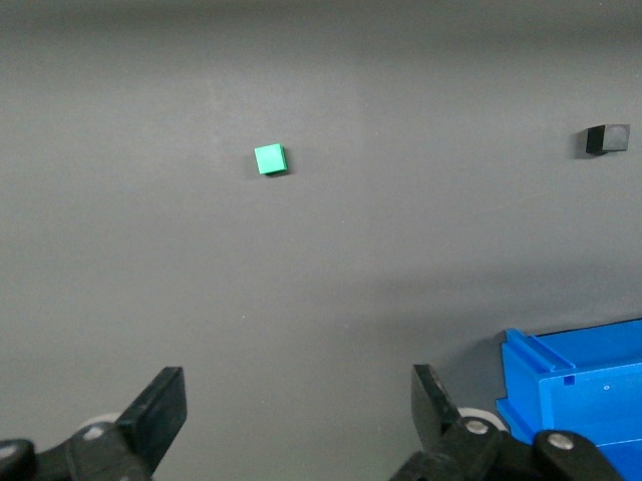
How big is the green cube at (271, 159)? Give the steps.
Actual size ≈ 3.9 cm
Endpoints: (256, 162), (284, 157)
Size in pixels = √((284 − 256)² + (162 − 157)²) = 28 px
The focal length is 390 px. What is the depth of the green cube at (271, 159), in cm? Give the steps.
Depth = focal length × actual size ÷ size in pixels = 390 × 3.9 ÷ 28 = 54.3 cm
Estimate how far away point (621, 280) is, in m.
0.587
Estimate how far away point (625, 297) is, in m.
0.591
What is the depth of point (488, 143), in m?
0.559
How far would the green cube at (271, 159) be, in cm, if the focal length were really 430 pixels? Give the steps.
Depth = focal length × actual size ÷ size in pixels = 430 × 3.9 ÷ 28 = 59.9 cm
